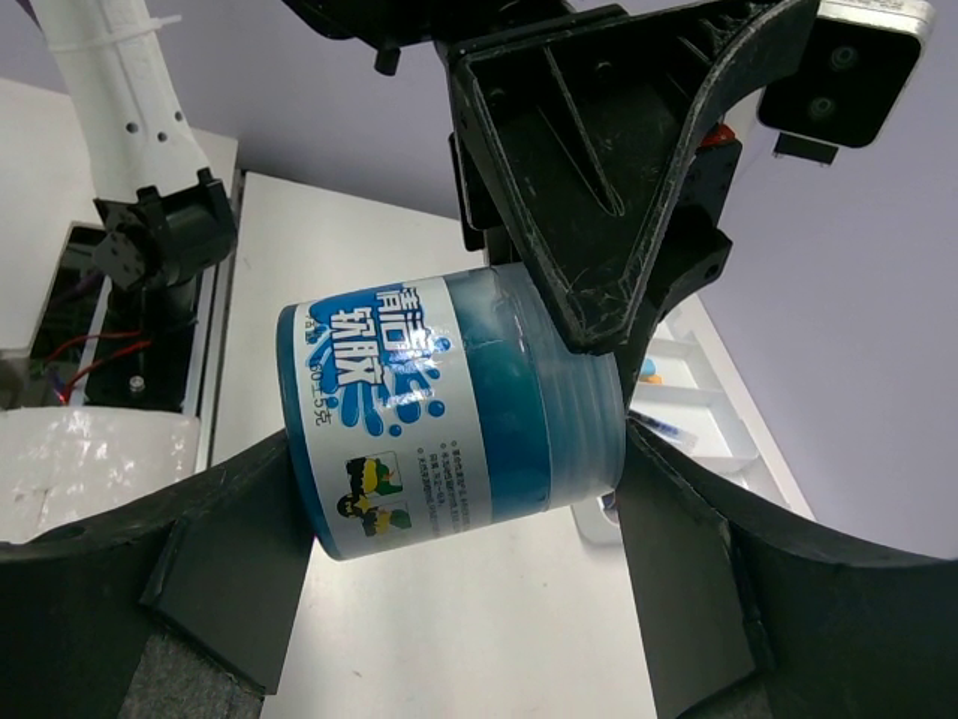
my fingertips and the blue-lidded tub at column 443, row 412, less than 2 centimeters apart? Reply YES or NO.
NO
